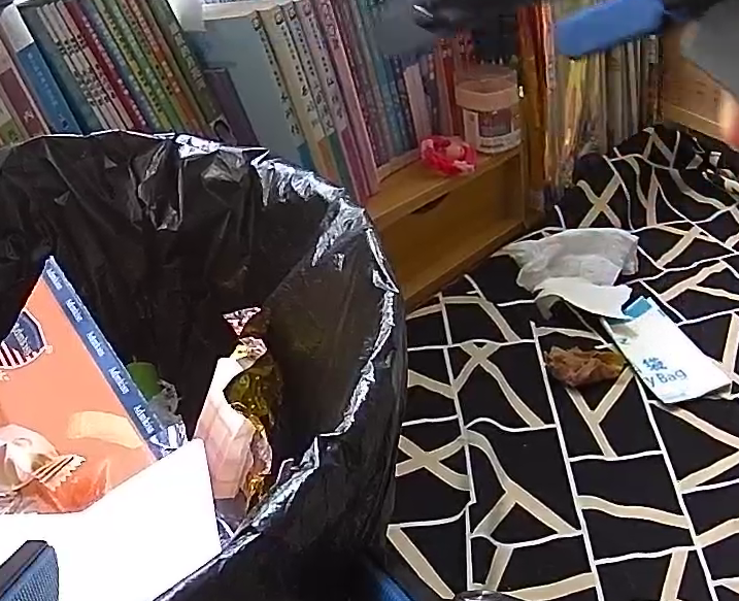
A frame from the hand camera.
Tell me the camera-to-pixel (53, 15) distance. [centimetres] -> 41.1 centimetres
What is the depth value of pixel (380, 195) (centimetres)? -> 59.1 centimetres
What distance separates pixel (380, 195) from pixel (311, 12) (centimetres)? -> 15.5 centimetres
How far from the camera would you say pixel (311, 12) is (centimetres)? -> 49.4 centimetres
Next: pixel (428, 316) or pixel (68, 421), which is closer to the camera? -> pixel (68, 421)
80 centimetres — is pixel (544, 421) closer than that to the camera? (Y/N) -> Y
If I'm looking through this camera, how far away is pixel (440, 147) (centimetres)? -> 63.2 centimetres
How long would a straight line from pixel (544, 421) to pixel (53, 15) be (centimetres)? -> 39.1 centimetres
